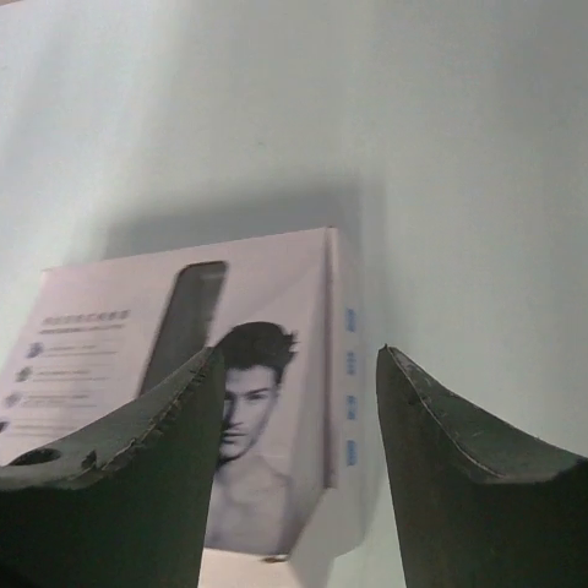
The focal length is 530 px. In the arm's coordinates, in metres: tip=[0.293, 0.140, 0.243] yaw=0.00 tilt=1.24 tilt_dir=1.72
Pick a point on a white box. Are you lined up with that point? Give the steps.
White box: pixel (256, 297)
Going straight down, the gripper lands at: (443, 423)
Offset right in the image ≈ -0.099 m
Offset up in the image ≈ 0.078 m
Image right, in the arm's axes = (cos(yaw), sin(yaw)) = (cos(0.00), sin(0.00)) = (1.000, 0.000)
Image up, in the arm's axes = (-sin(yaw), cos(yaw)) = (0.000, 1.000)
Move = offset right × image right + offset up × image up = -0.099 × (1.000, 0.000) + 0.078 × (0.000, 1.000) = (-0.099, 0.078) m
Target = tip + move = (0.293, 0.140) + (-0.099, 0.078) = (0.194, 0.218) m
Distance to move = √((-0.099)² + 0.078²) = 0.126 m
Lined up (within 0.02 m)? 0.126 ≥ 0.02, so no
